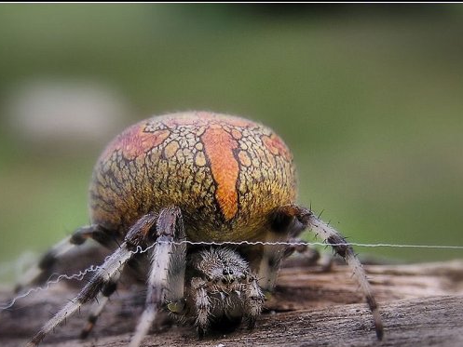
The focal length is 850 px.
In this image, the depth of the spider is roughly 5 cm.
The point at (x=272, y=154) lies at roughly 5 cm from the camera.
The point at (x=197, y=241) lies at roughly 5 cm from the camera.
